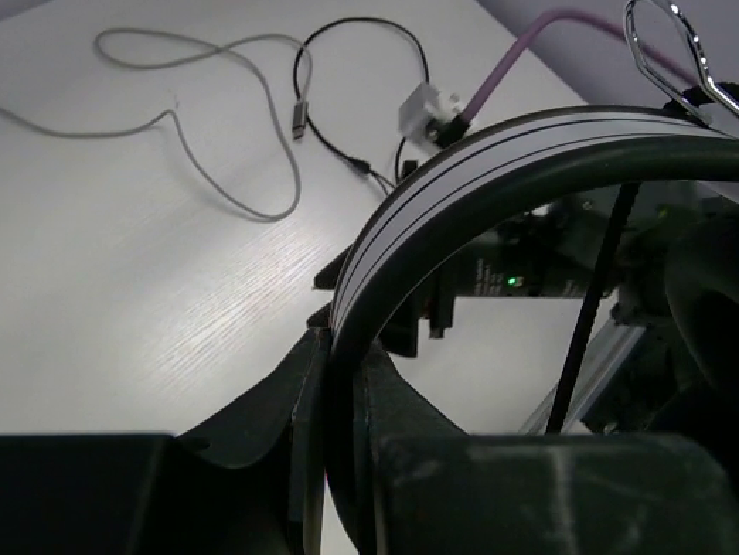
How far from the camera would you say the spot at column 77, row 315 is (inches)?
about 19.6 inches

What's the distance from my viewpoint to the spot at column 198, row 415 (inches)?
about 19.4 inches

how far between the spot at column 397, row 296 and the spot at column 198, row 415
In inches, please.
about 17.0 inches

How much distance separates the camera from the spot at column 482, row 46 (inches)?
about 30.0 inches

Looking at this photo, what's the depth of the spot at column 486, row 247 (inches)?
about 13.7 inches

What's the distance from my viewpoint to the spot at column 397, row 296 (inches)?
about 4.3 inches

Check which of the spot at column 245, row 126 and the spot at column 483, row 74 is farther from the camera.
the spot at column 483, row 74

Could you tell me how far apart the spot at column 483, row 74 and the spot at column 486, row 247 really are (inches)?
about 18.7 inches

